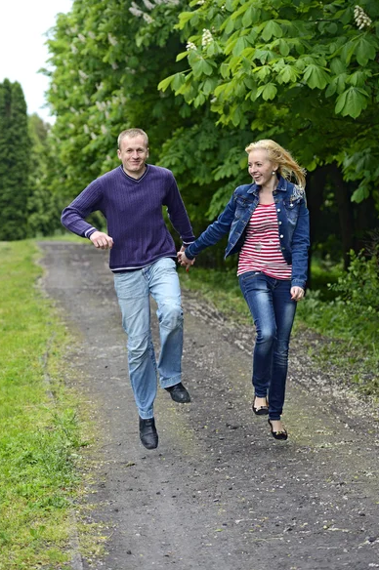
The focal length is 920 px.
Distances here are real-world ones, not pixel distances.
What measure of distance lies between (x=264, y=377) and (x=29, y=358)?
439 centimetres

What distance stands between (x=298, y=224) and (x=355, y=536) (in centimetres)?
229

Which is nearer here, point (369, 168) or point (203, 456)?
point (203, 456)

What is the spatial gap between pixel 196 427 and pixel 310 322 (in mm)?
5769

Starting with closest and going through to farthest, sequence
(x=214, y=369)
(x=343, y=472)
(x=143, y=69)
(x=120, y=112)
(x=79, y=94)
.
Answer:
(x=343, y=472)
(x=214, y=369)
(x=143, y=69)
(x=120, y=112)
(x=79, y=94)

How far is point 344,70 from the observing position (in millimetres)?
7843

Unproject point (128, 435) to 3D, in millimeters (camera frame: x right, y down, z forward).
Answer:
(-448, 1108, 6754)

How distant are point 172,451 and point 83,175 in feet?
77.0

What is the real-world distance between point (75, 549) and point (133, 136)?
2.71m

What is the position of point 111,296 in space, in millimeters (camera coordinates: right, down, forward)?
(-1431, 207, 16954)

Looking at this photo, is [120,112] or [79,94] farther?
[79,94]

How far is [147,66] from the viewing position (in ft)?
46.9

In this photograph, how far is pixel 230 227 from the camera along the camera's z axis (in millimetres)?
6402

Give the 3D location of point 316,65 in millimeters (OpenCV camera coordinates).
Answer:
(1080, -1857, 7792)

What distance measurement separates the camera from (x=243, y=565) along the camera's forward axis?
169 inches

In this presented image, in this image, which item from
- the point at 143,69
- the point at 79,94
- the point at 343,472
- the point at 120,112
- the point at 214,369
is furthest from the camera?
the point at 79,94

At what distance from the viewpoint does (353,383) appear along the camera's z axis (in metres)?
8.51

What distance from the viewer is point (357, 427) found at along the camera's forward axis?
6.92 m

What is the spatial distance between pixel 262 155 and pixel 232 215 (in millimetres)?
502

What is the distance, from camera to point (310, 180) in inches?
703

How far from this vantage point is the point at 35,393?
322 inches

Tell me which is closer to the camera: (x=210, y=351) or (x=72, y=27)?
(x=210, y=351)

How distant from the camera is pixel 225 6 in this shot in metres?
8.73
